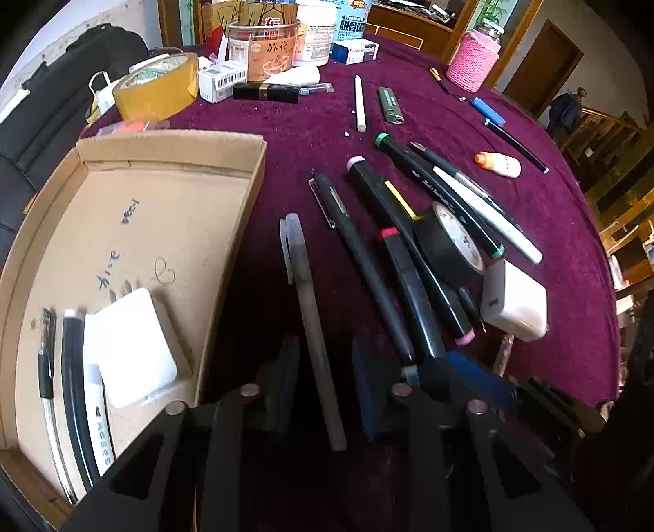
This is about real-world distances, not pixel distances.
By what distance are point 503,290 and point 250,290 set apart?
168 mm

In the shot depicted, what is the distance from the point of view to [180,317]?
12.4 centimetres

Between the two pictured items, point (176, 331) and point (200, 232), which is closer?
point (176, 331)

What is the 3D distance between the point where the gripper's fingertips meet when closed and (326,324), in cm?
1.3

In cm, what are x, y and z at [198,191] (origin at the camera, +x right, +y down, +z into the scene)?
(-9.2, -6.1, 15.8)

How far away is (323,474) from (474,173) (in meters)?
0.30

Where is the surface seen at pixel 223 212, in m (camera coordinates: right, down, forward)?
(-0.068, -0.043, 0.155)

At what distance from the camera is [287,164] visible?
0.18m

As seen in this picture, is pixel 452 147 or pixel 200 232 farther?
pixel 452 147

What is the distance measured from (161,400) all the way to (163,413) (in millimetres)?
56

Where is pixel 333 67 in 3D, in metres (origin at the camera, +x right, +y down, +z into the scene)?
(0.011, -0.305, 0.276)

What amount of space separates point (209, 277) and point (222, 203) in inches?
2.15

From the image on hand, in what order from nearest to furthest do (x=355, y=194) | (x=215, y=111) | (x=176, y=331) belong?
(x=176, y=331), (x=355, y=194), (x=215, y=111)

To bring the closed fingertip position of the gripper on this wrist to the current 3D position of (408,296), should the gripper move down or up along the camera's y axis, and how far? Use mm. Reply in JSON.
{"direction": "up", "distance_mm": 23}

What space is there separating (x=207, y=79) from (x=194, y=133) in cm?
12.5

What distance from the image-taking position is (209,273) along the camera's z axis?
0.14 meters

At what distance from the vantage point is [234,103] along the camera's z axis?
0.21m

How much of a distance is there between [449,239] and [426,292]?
0.04m

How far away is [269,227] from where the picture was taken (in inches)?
6.27

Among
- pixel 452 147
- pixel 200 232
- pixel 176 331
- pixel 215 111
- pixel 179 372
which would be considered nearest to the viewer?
pixel 179 372

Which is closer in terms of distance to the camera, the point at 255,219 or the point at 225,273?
the point at 225,273

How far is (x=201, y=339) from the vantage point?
0.401ft

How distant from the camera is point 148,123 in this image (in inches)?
7.02

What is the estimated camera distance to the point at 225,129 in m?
0.19

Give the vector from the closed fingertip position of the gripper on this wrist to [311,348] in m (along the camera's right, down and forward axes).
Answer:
(-0.007, 0.005, 0.001)

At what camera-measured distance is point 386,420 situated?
0.223 feet

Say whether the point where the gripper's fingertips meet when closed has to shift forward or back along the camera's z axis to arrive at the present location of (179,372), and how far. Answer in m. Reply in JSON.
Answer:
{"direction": "back", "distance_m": 0.036}
